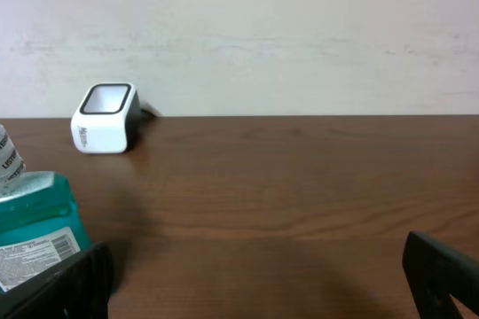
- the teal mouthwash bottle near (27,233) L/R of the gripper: left
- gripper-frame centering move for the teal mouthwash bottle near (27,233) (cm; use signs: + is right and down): -14.7, 5.2
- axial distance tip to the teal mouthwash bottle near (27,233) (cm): 7.7
